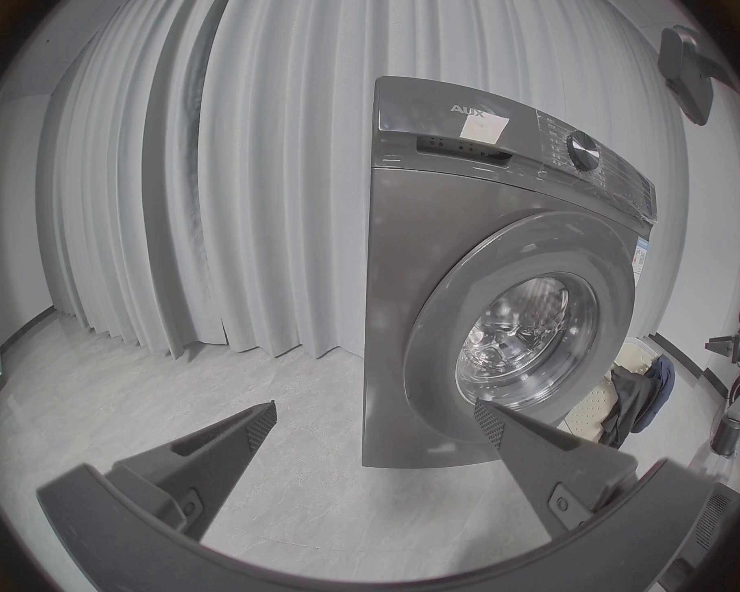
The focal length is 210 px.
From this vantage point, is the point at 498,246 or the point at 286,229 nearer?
the point at 498,246

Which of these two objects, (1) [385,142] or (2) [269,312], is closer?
(1) [385,142]

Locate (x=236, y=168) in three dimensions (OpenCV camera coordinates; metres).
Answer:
(-0.515, -0.490, 0.655)

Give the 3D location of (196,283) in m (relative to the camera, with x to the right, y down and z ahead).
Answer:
(-0.782, -0.058, 0.790)

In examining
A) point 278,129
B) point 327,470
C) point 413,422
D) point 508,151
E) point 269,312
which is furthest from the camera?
point 269,312

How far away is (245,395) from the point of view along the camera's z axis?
71.9cm

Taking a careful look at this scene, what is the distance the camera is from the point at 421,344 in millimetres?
284

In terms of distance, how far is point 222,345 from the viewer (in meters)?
0.98

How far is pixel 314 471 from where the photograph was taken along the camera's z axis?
19.39 inches

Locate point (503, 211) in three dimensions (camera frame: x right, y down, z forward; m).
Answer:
(0.171, -0.109, 0.233)

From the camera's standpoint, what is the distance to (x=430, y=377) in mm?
312

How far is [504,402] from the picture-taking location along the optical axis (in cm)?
37.6

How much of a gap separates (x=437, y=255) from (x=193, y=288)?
1.04 meters

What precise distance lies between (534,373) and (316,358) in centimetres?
84.5

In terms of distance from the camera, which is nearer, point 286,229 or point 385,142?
point 385,142

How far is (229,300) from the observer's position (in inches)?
33.02

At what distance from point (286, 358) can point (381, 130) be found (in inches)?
38.53

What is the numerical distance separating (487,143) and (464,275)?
16.3 cm

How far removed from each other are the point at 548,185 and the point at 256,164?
84.3 cm

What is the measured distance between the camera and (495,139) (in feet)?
0.63

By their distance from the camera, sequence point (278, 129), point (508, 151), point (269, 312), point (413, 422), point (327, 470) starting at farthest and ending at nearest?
1. point (269, 312)
2. point (278, 129)
3. point (327, 470)
4. point (413, 422)
5. point (508, 151)

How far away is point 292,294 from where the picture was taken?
897 mm

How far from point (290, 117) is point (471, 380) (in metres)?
0.96
